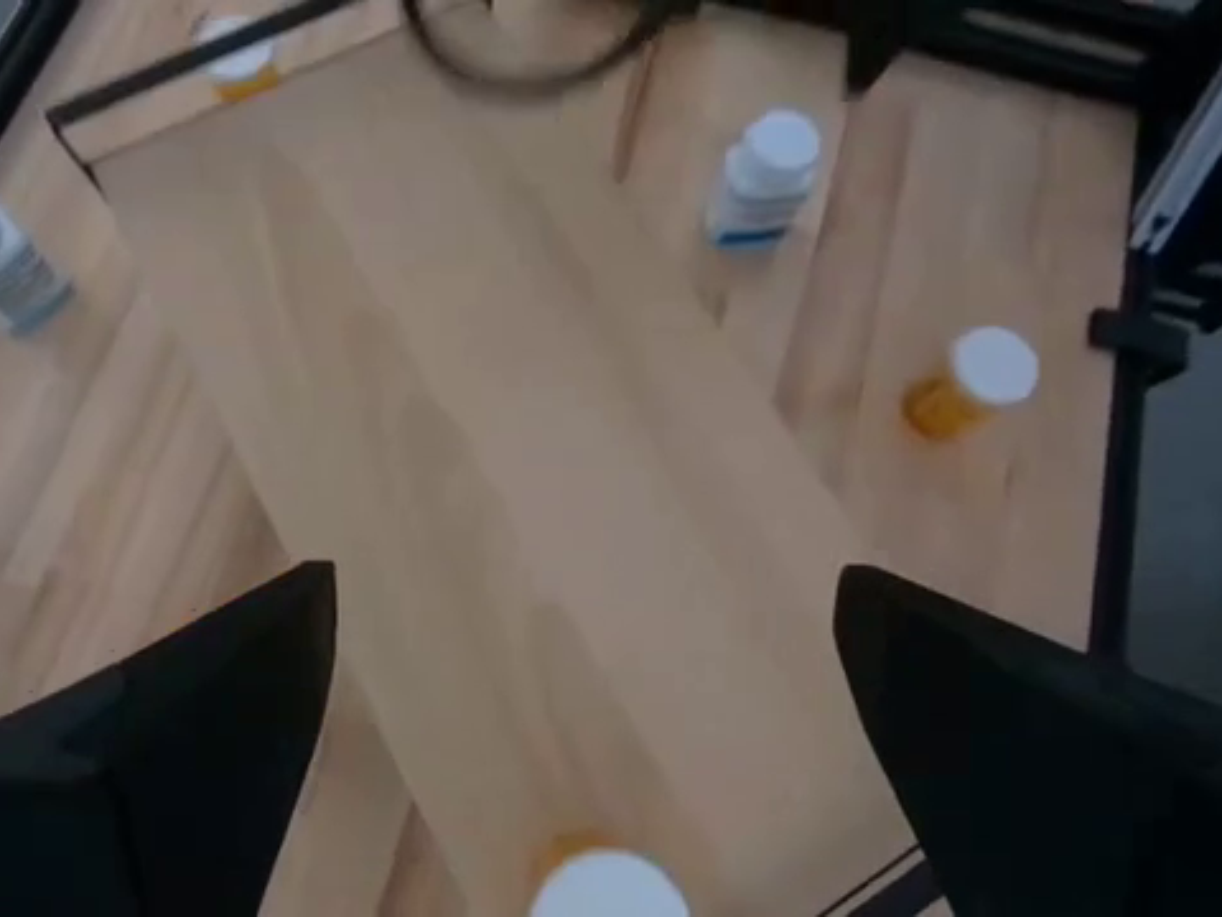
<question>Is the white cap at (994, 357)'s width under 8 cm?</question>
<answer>yep</answer>
